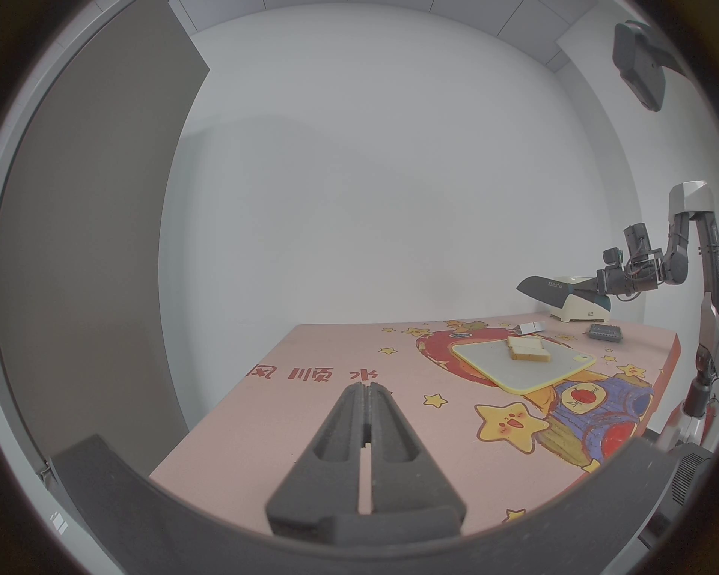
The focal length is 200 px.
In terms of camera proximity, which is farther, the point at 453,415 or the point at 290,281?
the point at 290,281

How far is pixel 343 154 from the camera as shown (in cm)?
59.2

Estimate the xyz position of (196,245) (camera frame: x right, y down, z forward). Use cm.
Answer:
(-56.8, -14.6, 56.4)

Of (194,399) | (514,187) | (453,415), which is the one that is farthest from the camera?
(514,187)

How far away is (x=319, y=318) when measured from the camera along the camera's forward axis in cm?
61.1

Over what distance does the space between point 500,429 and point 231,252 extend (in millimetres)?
756

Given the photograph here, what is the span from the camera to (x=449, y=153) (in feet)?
2.029

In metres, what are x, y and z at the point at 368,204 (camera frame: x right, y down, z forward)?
(0.029, -0.269, 0.610)

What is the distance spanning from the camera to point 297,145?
577 millimetres

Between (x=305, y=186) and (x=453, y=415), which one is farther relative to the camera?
(x=305, y=186)

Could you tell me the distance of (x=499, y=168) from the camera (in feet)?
2.083

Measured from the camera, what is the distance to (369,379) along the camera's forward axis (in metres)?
0.273

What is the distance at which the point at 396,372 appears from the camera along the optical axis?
29.4 centimetres

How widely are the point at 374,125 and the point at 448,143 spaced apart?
11.51 inches

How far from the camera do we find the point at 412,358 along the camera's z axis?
34.8cm

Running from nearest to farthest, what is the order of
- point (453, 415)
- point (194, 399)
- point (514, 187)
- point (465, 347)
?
point (453, 415) → point (465, 347) → point (194, 399) → point (514, 187)

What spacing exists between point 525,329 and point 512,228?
0.460 m

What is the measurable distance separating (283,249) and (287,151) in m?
0.349

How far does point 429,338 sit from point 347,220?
0.427 meters

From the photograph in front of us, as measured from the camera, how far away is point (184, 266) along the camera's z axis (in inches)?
22.19

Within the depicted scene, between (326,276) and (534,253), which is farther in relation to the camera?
(534,253)

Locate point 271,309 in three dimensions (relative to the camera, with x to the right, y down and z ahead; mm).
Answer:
(-281, 69, 596)

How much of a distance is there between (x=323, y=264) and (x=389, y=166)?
0.404 m
